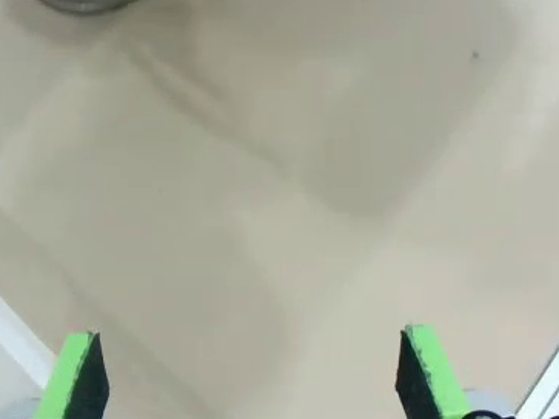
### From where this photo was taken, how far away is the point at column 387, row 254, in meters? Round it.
0.37

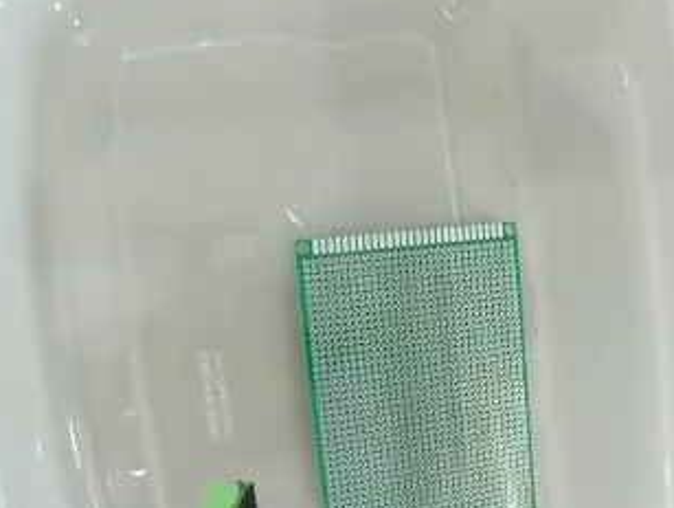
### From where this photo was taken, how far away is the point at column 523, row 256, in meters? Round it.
0.28

